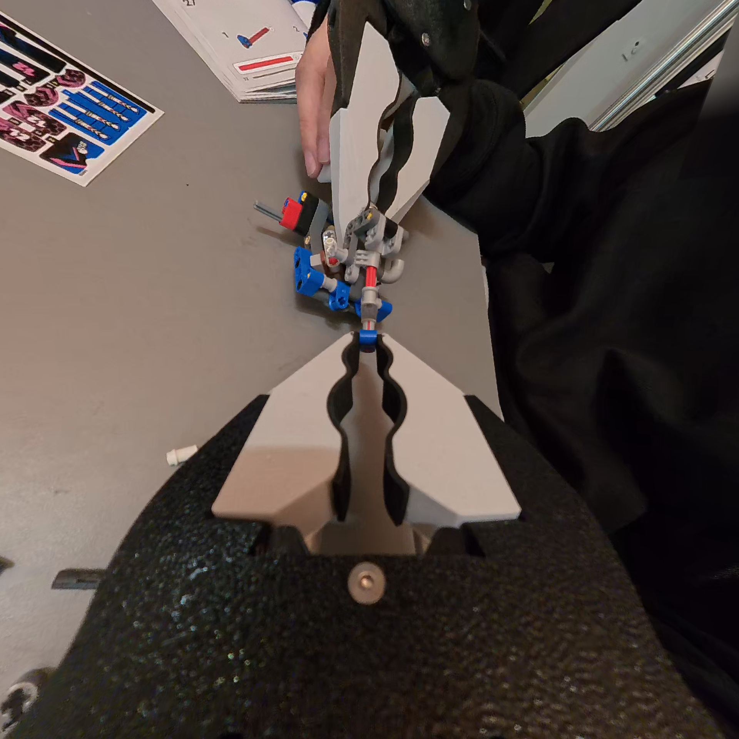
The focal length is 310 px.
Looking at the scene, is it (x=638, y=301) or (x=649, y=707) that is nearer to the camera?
(x=649, y=707)

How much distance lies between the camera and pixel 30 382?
0.351ft

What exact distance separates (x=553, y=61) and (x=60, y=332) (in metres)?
1.282

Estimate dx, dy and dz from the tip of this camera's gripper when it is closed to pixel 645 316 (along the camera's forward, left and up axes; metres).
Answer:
(0.103, -0.228, 0.029)

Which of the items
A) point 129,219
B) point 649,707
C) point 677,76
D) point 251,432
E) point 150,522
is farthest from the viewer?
point 677,76

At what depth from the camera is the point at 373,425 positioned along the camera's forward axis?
0.569 feet

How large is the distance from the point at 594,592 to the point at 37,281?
0.192 m

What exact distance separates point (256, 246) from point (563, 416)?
0.925 feet

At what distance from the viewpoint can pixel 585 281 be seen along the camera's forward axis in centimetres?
29.1

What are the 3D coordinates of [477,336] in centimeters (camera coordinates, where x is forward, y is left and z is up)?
(26.3, -9.1, 2.8)

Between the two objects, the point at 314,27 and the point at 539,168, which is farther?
the point at 539,168

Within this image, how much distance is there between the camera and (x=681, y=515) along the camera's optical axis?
0.227 m

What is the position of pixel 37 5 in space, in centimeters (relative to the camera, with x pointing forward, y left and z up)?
(16.5, 17.7, 19.4)

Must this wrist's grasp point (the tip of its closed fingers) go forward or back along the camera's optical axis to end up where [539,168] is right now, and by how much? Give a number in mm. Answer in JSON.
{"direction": "forward", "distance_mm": 183}

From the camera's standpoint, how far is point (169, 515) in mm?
63

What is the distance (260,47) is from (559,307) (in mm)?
346

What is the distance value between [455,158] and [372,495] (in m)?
0.295

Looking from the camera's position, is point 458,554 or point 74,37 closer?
point 458,554

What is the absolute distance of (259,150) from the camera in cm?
21.3

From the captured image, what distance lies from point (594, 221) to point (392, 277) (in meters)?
0.273

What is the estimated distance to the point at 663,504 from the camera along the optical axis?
0.775 ft

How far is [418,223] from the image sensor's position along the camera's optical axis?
28.6 centimetres

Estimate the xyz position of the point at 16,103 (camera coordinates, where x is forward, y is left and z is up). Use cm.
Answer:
(14.0, 16.0, 12.0)

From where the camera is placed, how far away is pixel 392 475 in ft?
0.238

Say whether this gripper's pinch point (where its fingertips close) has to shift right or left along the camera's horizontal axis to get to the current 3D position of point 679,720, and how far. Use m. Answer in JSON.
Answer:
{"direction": "right", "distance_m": 0.040}

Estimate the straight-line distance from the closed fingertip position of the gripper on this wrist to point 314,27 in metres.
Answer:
0.202

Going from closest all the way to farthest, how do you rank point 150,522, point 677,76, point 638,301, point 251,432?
point 150,522 < point 251,432 < point 638,301 < point 677,76
